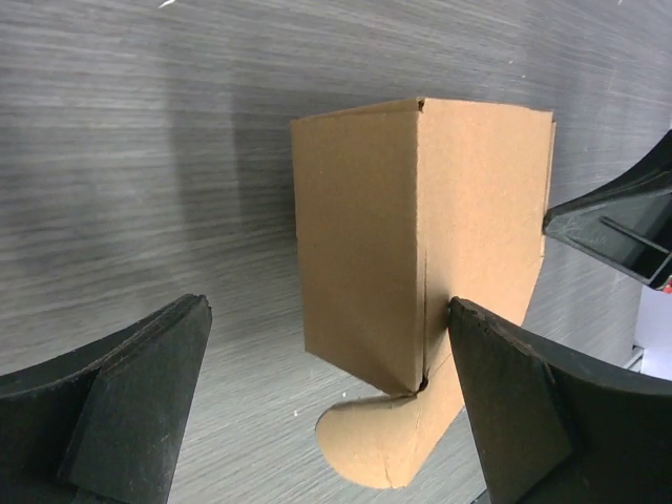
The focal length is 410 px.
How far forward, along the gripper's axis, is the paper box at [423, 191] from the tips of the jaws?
1.0 cm.
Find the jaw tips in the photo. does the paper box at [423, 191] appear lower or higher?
Higher.
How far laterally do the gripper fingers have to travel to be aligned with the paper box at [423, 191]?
Right 2.9 cm.
